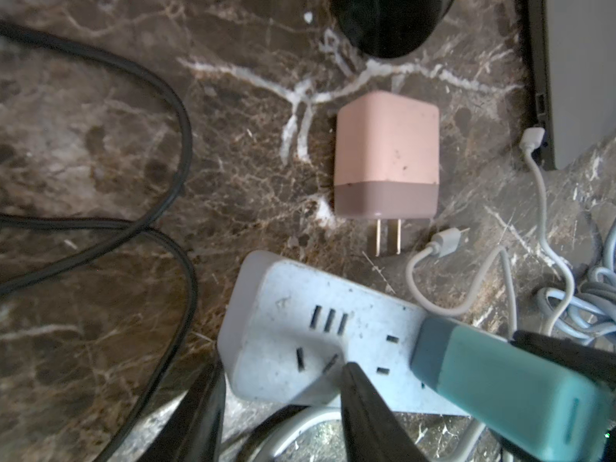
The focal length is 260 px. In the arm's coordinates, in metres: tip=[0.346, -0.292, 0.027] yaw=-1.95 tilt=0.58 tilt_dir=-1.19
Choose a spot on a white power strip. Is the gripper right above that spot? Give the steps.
White power strip: at (305, 321)
Going straight down, the gripper lands at: (280, 377)
Offset right in the image ≈ 0.004 m
Offset up in the image ≈ 0.023 m
Image right, in the arm's axes = (cos(yaw), sin(yaw)) = (cos(-1.95), sin(-1.95)) = (-0.370, -0.929)
Image up, in the arm's axes = (-sin(yaw), cos(yaw)) = (0.929, -0.370)
Move = offset right × image right + offset up × image up = 0.004 × (-0.370, -0.929) + 0.023 × (0.929, -0.370) = (0.020, -0.012) m
Goal = tip + move = (0.346, -0.292) + (0.020, -0.012) = (0.366, -0.304) m
Length of the move = √(0.020² + (-0.012)²) = 0.023 m
Lined up (within 0.02 m)? 0.023 ≥ 0.02, so no
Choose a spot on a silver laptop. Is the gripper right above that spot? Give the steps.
Silver laptop: at (585, 77)
Going straight down, the gripper lands at: (280, 377)
Offset right in the image ≈ 0.262 m
Offset up in the image ≈ 0.151 m
Image right, in the arm's axes = (cos(yaw), sin(yaw)) = (cos(-1.95), sin(-1.95)) = (-0.370, -0.929)
Image up, in the arm's axes = (-sin(yaw), cos(yaw)) = (0.929, -0.370)
Move = offset right × image right + offset up × image up = 0.262 × (-0.370, -0.929) + 0.151 × (0.929, -0.370) = (0.043, -0.299) m
Goal = tip + move = (0.346, -0.292) + (0.043, -0.299) = (0.389, -0.591) m
Length of the move = √(0.043² + (-0.299)²) = 0.302 m
Lined up (within 0.02 m)? 0.302 ≥ 0.02, so no
